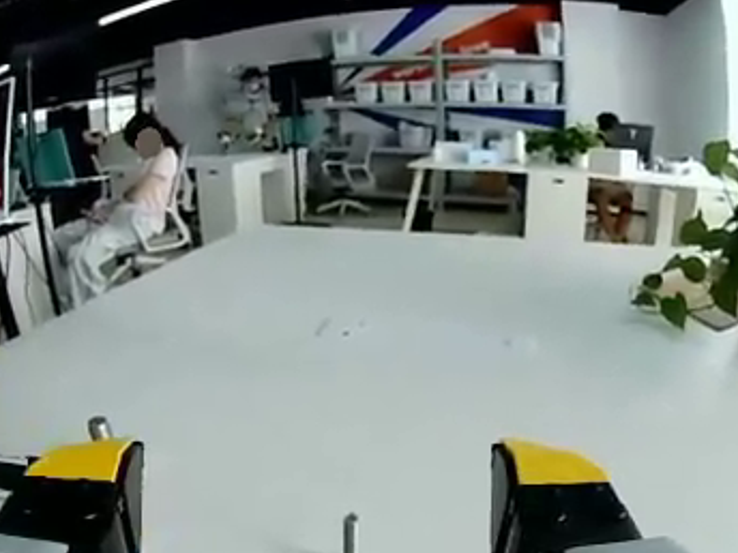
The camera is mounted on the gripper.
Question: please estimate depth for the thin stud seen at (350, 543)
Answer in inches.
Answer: Approximately 10 in

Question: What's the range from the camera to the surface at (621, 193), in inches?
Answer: Approximately 131 in

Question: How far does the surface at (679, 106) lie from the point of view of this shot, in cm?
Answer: Approximately 395 cm

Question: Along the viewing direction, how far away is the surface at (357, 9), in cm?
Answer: Approximately 518 cm

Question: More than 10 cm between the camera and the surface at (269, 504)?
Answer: Yes

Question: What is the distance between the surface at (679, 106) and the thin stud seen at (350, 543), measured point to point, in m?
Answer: Approximately 5.48 m

